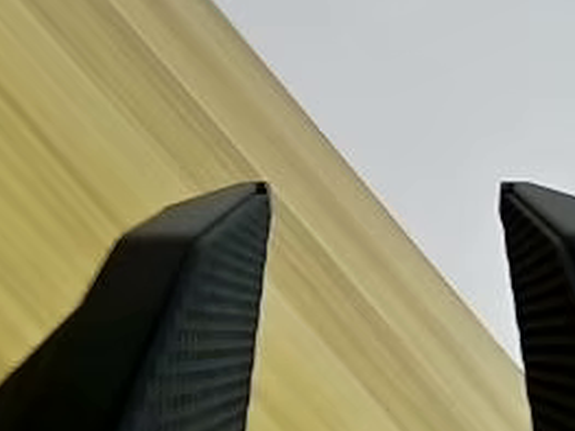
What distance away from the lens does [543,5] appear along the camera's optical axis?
0.61 meters

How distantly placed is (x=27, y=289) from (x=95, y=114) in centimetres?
14.4

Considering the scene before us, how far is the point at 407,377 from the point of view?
0.51 m

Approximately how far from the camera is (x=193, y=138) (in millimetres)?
488

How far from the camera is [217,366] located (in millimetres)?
82

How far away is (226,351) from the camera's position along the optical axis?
0.09m

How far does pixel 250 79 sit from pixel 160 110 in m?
0.19

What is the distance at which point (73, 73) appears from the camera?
420mm

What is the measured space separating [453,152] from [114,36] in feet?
1.20

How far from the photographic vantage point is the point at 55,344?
0.228ft

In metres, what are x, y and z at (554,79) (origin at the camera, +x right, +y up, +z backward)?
(0.270, 0.136, -0.635)

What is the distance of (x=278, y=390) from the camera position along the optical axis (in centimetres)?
38.3

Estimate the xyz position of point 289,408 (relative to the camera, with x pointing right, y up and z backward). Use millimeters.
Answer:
(3, -103, -380)

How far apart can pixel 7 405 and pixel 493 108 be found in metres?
0.65

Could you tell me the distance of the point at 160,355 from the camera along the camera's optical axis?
0.07 meters

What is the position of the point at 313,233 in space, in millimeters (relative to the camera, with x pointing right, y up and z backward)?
(22, -14, -545)

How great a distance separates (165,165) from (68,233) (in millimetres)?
110
